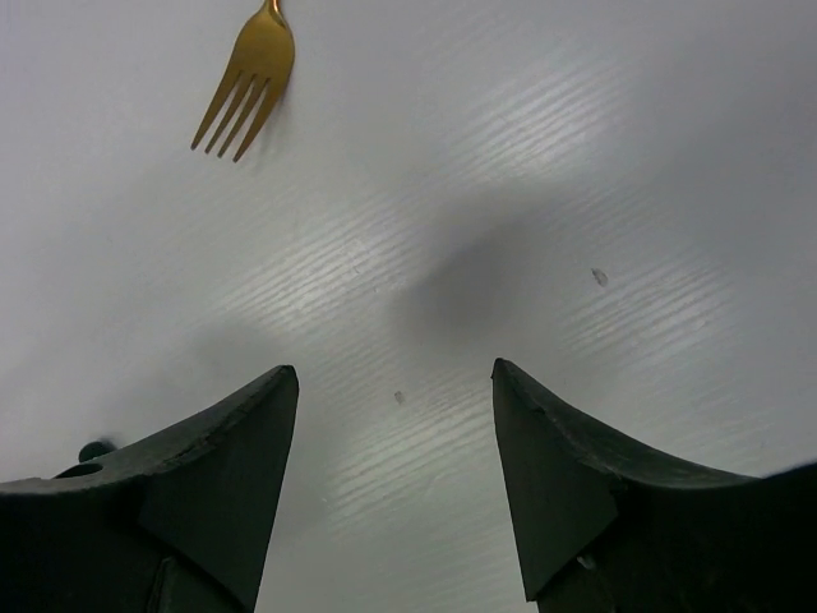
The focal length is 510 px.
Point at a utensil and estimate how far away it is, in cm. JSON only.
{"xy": [259, 67], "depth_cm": 18.7}
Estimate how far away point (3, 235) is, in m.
0.226
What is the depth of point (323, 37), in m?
0.184
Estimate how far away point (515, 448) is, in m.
0.119
